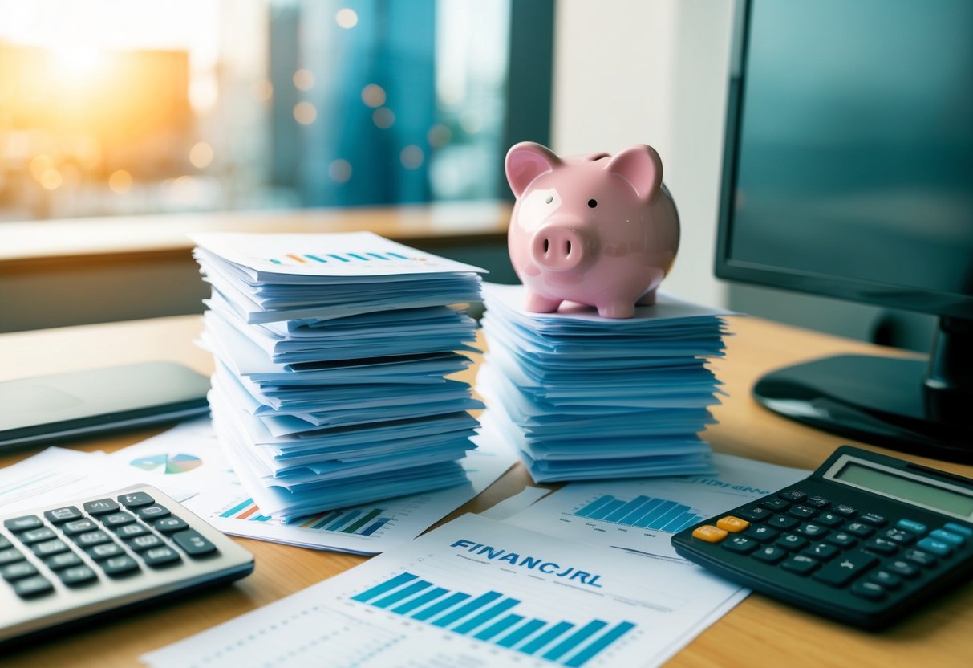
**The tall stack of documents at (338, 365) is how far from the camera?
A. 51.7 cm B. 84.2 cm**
B

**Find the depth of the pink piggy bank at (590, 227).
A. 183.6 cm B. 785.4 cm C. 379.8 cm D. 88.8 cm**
D

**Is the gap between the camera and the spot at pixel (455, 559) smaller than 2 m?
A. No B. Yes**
B

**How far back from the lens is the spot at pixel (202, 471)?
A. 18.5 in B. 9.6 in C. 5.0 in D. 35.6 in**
D

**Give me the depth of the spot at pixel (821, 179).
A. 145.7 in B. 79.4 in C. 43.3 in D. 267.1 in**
C

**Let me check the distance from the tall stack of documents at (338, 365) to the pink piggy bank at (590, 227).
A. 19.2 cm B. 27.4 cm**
A

